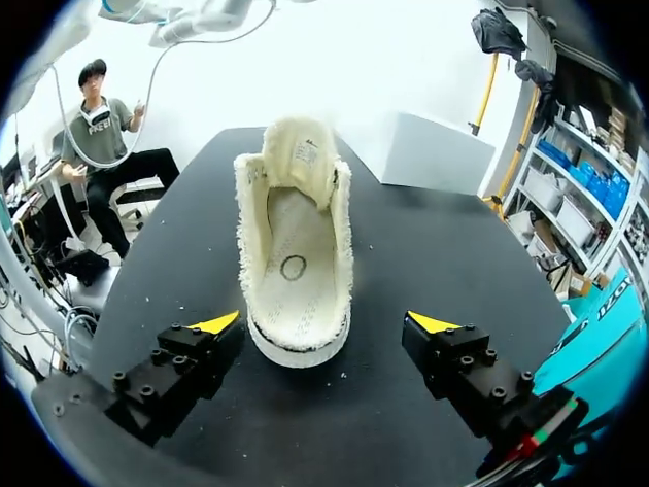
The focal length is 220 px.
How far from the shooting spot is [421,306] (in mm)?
194

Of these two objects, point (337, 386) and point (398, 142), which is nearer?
point (337, 386)

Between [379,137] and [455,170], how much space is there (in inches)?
7.21

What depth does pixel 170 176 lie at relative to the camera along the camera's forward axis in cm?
118.3

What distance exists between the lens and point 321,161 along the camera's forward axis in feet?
0.59

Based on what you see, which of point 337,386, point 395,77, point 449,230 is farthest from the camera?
point 395,77

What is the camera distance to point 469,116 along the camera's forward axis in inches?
52.14

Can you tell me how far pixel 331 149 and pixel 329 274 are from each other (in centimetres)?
11.0

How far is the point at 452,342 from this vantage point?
63mm

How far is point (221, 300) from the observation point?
0.558 ft

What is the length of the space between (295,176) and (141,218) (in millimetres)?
1734

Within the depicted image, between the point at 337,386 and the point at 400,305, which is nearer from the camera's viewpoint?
the point at 337,386

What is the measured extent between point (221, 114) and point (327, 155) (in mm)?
1497

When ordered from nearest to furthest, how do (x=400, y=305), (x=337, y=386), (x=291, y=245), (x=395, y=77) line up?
(x=337, y=386) → (x=400, y=305) → (x=291, y=245) → (x=395, y=77)

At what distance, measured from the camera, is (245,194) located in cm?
14.3

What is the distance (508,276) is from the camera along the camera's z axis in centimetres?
24.2

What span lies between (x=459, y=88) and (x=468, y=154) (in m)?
1.55

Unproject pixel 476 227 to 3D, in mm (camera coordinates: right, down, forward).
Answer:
(283, -30, 331)

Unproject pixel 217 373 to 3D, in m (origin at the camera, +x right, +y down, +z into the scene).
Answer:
(-0.045, 0.055, 0.072)

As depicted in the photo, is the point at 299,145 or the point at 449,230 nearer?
the point at 299,145

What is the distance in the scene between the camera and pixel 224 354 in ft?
0.26

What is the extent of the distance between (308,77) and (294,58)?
0.588 feet

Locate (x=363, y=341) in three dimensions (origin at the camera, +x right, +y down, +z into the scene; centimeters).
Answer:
(3.1, 8.0, 16.2)
